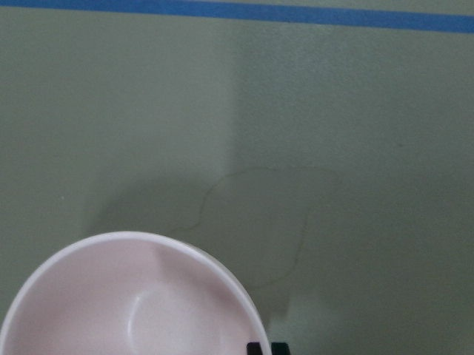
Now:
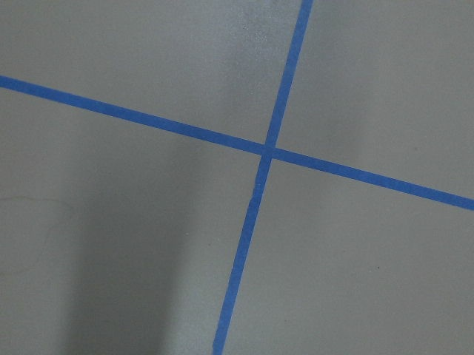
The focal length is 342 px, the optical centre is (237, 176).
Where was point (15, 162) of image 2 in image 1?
[244, 124]
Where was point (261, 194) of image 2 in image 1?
out of view
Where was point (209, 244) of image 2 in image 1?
out of view
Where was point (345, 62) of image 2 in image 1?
out of view
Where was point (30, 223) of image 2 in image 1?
[279, 212]
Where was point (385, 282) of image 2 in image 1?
out of view
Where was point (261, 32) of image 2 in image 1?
out of view
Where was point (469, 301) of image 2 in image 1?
out of view
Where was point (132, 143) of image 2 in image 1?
[420, 68]
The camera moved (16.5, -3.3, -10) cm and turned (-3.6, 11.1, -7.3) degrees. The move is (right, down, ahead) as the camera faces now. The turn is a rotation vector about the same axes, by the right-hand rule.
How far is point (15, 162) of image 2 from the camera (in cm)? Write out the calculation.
Match in image 1: (244, 124)
Lens distortion: small
Corrected for the turn = (244, 124) rotated by (3.6, -11.1, 7.3) degrees = (185, 98)
Parallax in x = 185 - 15 = 170 px
Pixels from centre = 185 - 237 = -52 px
Depth = (focal length · move right - pixels from centre · move ahead) / parallax = (342 · 16.5 - (-52) · (-10)) / 170 = (5643 - 520) / 170 = 5123 / 170 = 30.1 cm
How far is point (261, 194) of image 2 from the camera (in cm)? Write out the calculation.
Match in image 1: out of view, so can't triangulate
Depth by eye ≈ 31.1 cm
